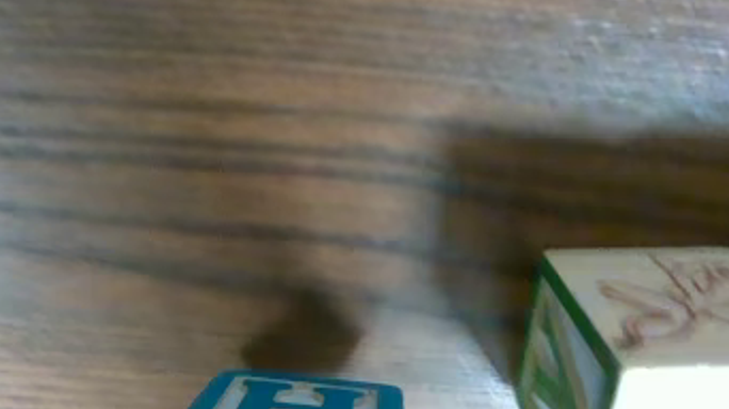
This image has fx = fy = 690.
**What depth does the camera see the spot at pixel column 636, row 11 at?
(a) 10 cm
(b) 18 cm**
a

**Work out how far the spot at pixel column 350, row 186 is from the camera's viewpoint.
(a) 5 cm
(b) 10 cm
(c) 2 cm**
b

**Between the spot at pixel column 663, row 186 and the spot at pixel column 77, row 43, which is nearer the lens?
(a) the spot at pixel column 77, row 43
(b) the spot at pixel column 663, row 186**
a

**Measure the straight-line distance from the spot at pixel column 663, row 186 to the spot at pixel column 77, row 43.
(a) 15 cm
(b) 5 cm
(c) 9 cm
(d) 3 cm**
c

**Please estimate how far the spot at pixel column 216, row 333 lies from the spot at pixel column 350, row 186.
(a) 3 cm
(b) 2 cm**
a

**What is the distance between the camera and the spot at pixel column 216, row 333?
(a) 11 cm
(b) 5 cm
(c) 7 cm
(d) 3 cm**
a

